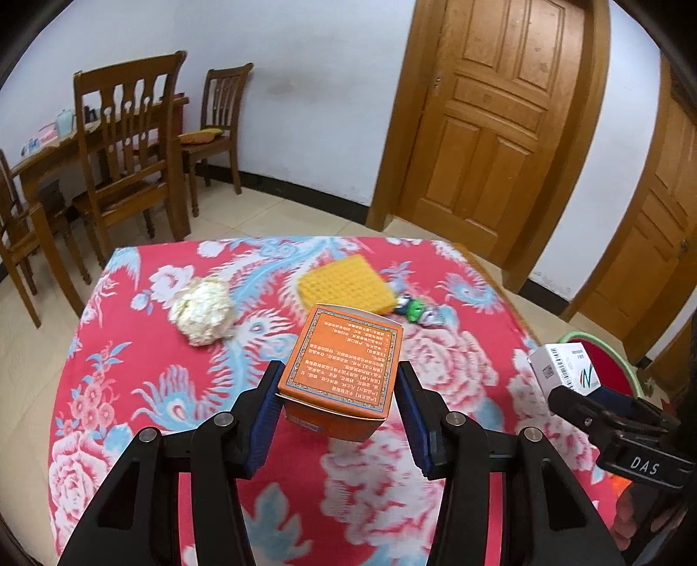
Camera distance of the red floral tablecloth at pixel (174, 392)?

18.0 centimeters

Measure the straight-line distance from the red floral tablecloth at pixel (174, 392) to the wooden door at pixel (492, 131).

163.9 centimeters

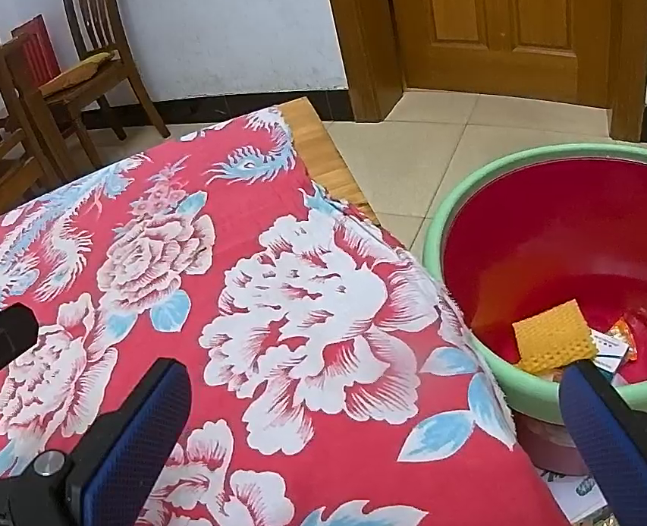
Camera distance of the yellow sponge-like square at pixel (553, 333)?

43.5 centimeters

Measure the straight-line distance from the yellow sponge-like square at pixel (553, 333) to the spot at (431, 96).

140.0 centimeters

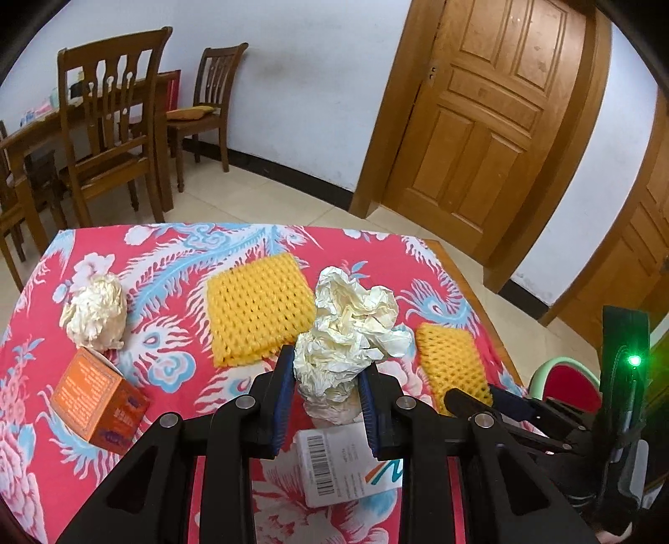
Camera distance of the red flowered tablecloth at pixel (167, 251)?

23.0 centimeters

Measure the straight-line distance from the red flowered tablecloth at pixel (167, 251) to the crumpled cream paper ball at pixel (349, 331).

22.0 centimeters

